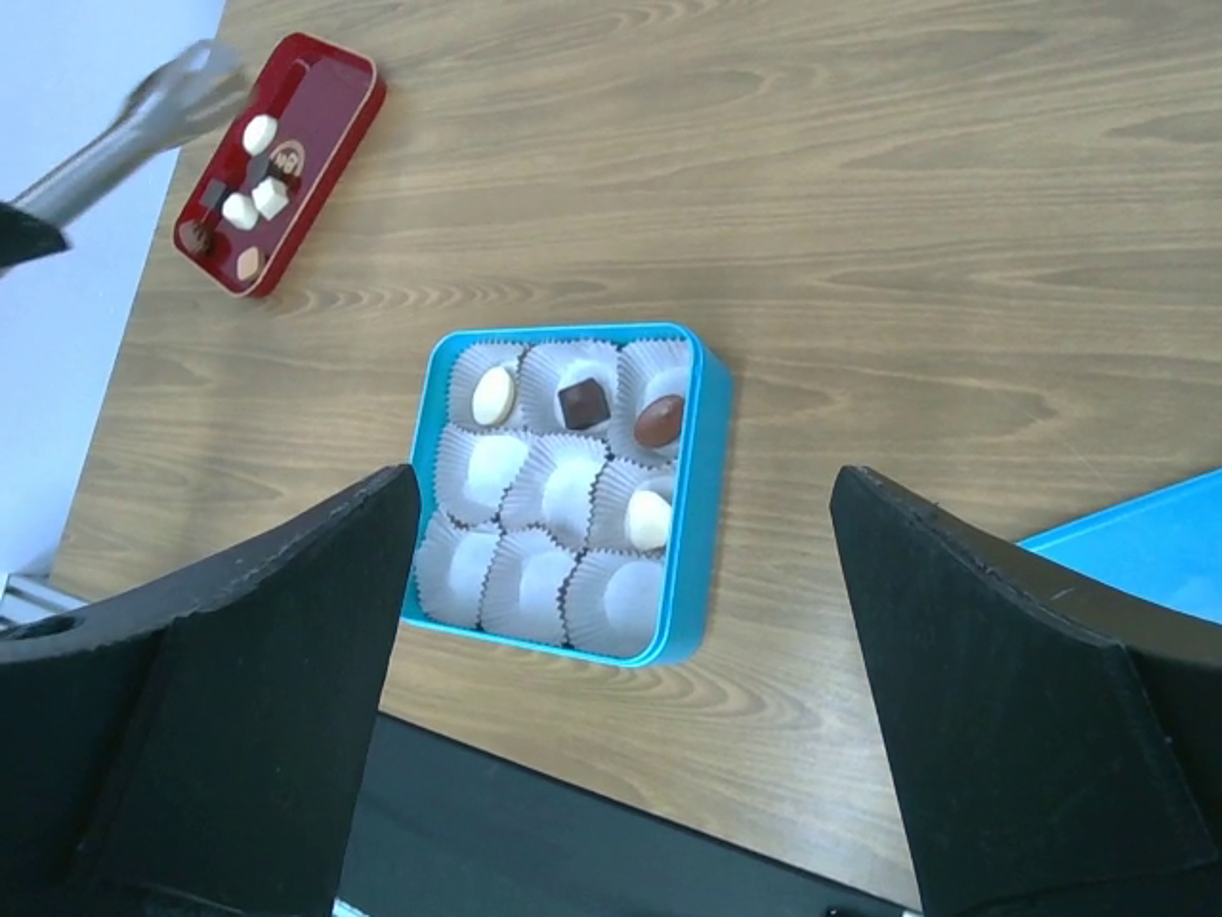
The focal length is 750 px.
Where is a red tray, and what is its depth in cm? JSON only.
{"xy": [325, 90], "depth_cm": 68.7}
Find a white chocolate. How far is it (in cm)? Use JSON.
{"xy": [270, 195], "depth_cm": 66.4}
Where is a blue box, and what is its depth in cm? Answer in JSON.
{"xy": [711, 396], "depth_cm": 41.2}
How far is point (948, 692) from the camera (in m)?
0.103
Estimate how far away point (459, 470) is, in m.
0.498
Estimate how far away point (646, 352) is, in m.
0.446
